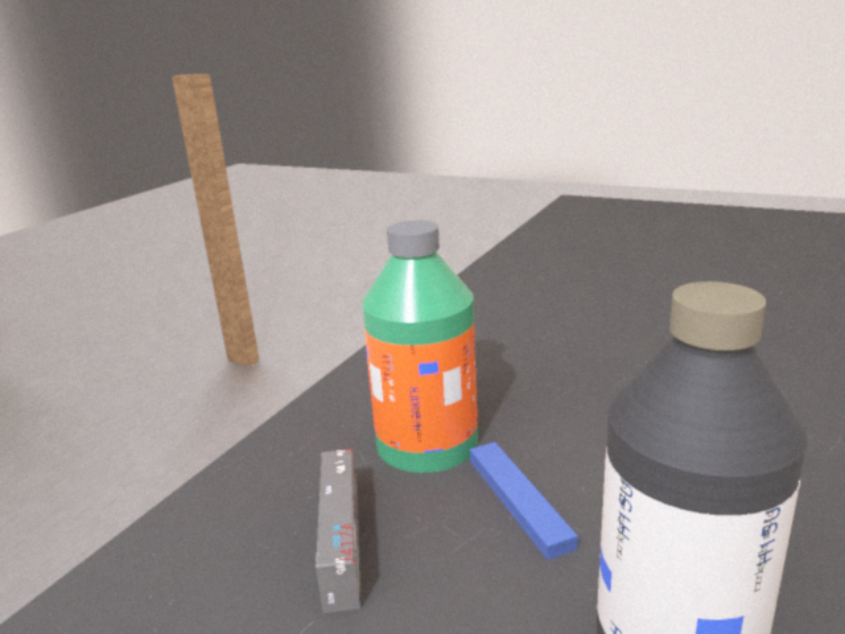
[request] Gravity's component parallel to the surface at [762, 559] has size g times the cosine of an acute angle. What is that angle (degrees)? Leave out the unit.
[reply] 0
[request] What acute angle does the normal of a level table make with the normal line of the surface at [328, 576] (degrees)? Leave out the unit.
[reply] 90
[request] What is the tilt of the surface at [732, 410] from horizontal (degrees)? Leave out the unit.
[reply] 56
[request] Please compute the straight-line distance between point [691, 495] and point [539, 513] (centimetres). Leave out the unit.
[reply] 14.9
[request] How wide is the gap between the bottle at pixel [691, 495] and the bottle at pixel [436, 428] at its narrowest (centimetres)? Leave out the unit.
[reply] 12.9
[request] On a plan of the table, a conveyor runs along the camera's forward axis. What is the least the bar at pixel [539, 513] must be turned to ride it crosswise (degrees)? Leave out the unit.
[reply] 69
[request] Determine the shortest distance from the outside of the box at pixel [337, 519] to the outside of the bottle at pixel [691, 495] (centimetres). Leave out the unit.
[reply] 11.0
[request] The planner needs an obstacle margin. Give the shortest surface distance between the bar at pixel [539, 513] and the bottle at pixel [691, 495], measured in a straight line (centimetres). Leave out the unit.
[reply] 3.2
